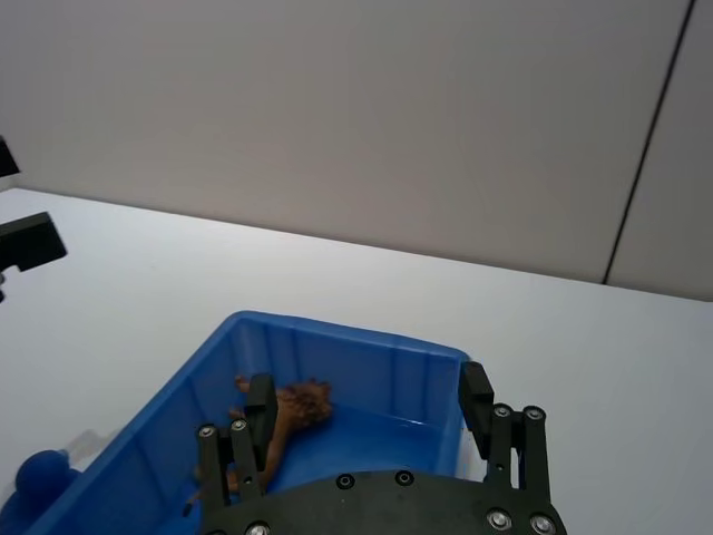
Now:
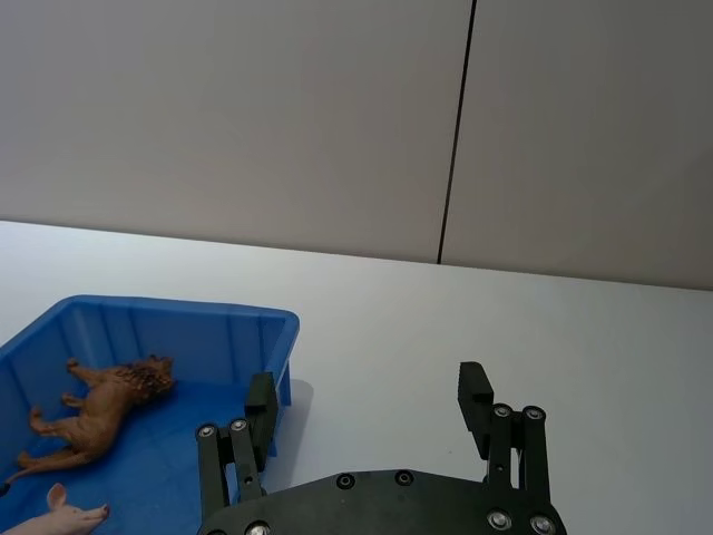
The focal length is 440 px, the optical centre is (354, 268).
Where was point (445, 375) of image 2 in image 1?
[631, 433]
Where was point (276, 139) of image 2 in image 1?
[430, 142]
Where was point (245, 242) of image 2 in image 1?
[386, 247]
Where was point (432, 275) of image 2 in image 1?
[601, 300]
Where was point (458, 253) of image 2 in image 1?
[633, 275]
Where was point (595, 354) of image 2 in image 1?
out of view
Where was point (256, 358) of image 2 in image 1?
[418, 394]
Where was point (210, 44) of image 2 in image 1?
[368, 42]
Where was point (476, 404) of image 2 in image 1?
on the gripper
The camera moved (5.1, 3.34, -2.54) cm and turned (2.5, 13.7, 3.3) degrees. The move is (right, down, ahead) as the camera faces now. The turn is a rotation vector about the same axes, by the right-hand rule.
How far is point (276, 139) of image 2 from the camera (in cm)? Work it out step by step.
Same point in image 1: (430, 142)
Lens distortion: small
With the camera's turn undone = (430, 142) rotated by (-2.5, -13.7, -3.3) degrees = (317, 163)
Disparity in x = 317 - 276 = 41 px
Pixels from centre = 317 - 354 = -37 px
Depth = (focal length * move right - pixels from centre * move ahead) / disparity = (440 * 5.1 - (-37) * (-2.54)) / 41 = (2244 - 93.98) / 41 = 2150.02 / 41 = 52.4 cm
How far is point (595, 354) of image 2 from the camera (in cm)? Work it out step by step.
Same point in image 1: out of view, so can't triangulate
Depth by eye: about 40.3 cm
